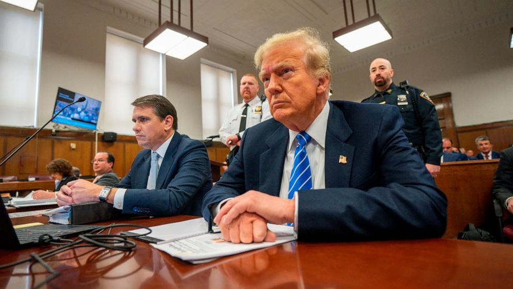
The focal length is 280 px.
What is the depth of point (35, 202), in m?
1.781
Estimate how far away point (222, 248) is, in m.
0.576
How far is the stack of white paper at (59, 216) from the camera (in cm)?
104.8
